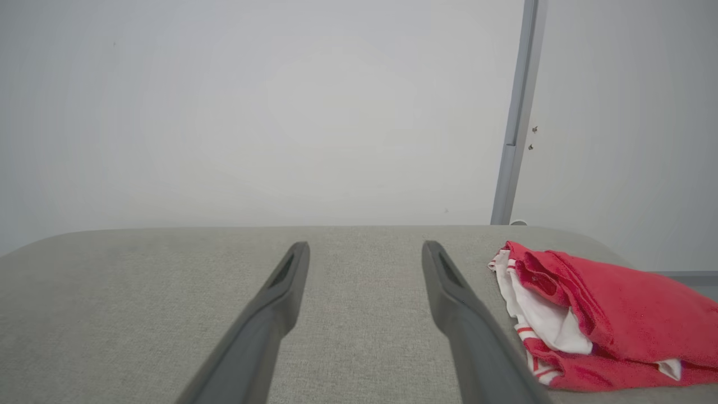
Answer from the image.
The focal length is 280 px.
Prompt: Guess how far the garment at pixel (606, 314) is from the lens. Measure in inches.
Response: about 8.3 inches

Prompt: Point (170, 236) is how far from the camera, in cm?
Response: about 47.0 centimeters

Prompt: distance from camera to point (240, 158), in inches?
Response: about 24.0 inches

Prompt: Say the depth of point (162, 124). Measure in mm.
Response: about 583 millimeters

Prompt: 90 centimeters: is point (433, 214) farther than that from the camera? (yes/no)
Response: no

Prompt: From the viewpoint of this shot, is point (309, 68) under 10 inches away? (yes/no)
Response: no

